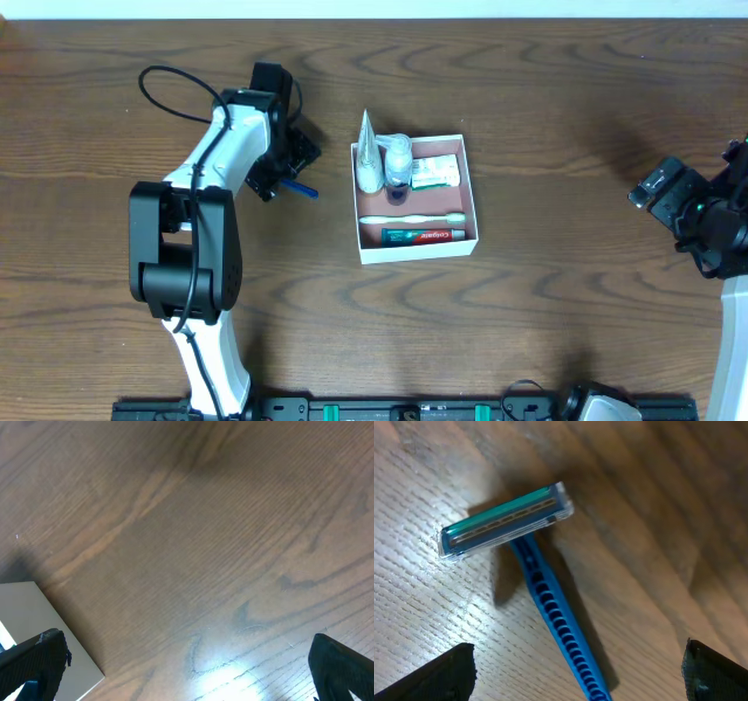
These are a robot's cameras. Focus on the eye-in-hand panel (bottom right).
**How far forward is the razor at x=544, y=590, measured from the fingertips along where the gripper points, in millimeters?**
Around 15 mm

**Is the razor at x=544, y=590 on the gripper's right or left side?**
Left

